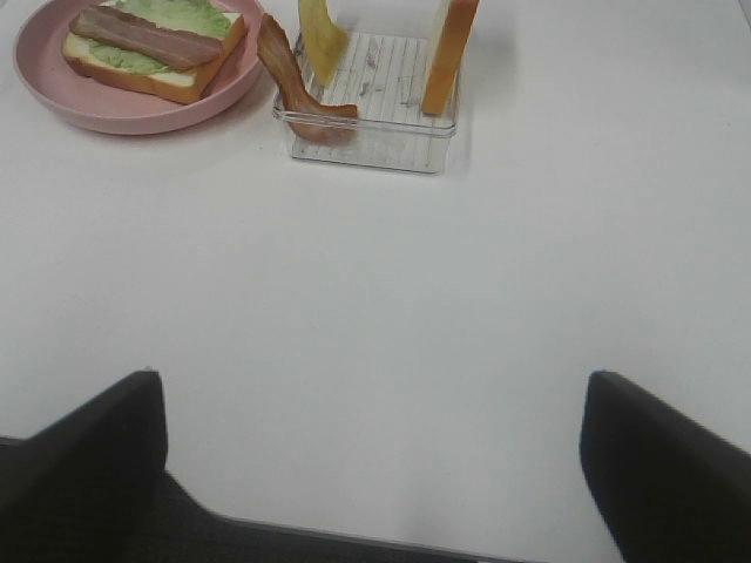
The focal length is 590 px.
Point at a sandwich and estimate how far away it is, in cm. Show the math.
Location: (160, 47)
Endpoints: (70, 21), (225, 59)
Size in the image = sqrt((225 - 70)^2 + (59 - 21)^2) = 160 px
Real size ≈ 12.9 cm
Depth = focal length * real size / size in the image = 590 * 12.9 / 160 = 47.6 cm
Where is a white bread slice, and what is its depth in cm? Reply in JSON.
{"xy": [183, 87], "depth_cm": 45.7}
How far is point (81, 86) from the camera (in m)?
0.482
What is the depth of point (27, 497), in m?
0.074
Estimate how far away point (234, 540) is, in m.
0.294
